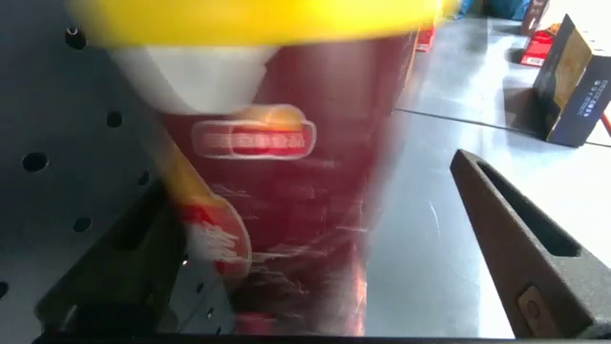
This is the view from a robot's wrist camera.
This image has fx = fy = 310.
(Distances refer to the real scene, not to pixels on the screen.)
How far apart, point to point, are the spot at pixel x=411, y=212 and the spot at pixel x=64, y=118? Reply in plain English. The actual distance between the spot at pixel x=411, y=212 and the spot at pixel x=64, y=118 is close to 26.7 cm.
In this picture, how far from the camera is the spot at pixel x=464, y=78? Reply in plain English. In this image, the depth of the spot at pixel x=464, y=78 is roughly 49.9 cm.
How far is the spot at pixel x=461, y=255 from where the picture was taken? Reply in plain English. From the lens, the spot at pixel x=461, y=255 is about 25.5 cm away.
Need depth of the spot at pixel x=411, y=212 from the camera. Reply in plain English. The estimated depth of the spot at pixel x=411, y=212 from the camera is 28.9 cm.
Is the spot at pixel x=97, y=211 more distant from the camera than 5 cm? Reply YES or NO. YES.
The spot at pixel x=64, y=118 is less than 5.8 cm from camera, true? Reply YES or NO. NO.
